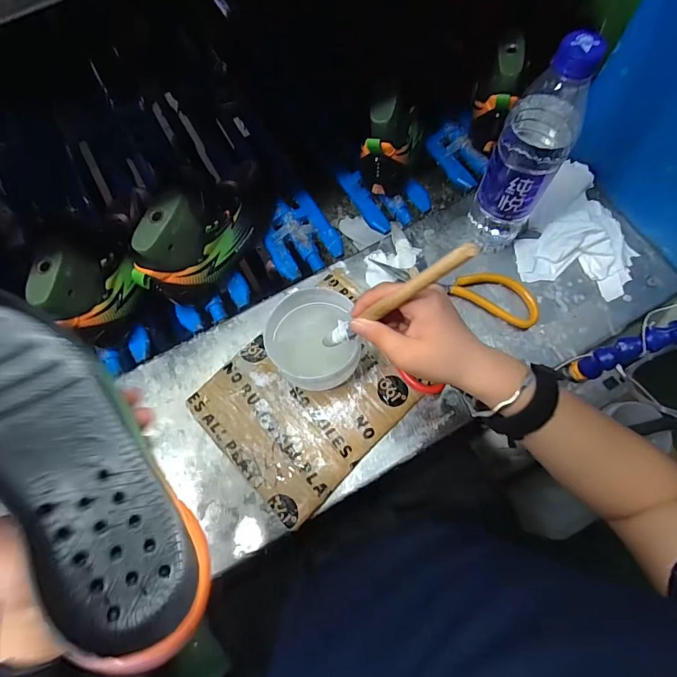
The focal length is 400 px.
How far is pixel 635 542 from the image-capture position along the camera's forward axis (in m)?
0.30

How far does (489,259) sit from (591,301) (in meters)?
0.13

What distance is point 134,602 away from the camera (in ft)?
0.70

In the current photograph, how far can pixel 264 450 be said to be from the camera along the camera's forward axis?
16.41 inches

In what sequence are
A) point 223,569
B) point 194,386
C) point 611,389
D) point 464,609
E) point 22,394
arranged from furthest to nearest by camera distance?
point 611,389 > point 194,386 > point 223,569 > point 22,394 > point 464,609

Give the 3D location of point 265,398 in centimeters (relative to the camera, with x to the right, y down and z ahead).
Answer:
(-7.9, 6.5, 43.4)

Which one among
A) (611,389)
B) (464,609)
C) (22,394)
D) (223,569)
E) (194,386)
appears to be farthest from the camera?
(611,389)

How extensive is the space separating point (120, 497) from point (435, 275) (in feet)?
0.77

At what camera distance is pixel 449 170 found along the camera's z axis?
1.954 ft

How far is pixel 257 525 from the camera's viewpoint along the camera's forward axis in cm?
40.6

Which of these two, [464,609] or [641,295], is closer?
[464,609]

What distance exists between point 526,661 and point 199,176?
20.14 inches

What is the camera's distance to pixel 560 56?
0.985 feet

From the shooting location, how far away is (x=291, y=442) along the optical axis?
41.7cm

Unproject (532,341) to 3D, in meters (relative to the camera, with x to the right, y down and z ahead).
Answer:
(0.223, 0.003, 0.463)

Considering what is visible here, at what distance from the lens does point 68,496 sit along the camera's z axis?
8.85 inches

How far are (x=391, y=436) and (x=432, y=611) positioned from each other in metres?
0.21

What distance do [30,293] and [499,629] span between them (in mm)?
470

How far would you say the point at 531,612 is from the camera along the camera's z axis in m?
0.21

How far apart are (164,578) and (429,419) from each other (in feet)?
0.96

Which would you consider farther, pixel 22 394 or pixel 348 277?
pixel 348 277

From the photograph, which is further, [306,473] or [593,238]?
[593,238]

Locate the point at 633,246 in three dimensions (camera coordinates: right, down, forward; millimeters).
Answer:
(370, -116, 503)
